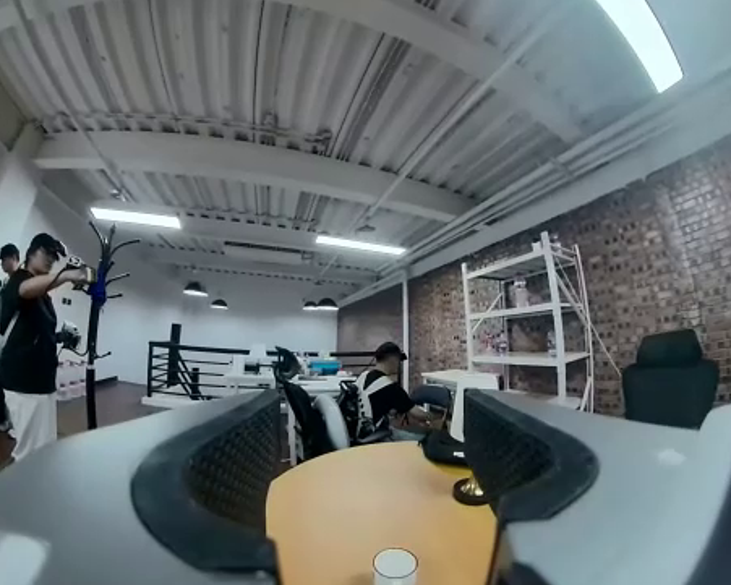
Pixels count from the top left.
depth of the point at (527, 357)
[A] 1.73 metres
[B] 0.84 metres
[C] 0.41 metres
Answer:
[A]
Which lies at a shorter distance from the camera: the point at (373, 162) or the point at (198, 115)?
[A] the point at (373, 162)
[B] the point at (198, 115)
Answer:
[B]
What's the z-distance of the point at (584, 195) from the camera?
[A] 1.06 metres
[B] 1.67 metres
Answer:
[B]
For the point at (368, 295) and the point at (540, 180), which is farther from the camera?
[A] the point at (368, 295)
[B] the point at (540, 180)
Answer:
[A]
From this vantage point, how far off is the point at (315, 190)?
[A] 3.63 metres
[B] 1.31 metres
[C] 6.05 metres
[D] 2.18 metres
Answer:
[D]
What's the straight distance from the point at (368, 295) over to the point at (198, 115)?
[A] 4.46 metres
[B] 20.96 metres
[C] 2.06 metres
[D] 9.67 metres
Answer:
[A]
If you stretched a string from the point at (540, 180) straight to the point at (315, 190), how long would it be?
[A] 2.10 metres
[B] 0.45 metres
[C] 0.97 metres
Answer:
[A]
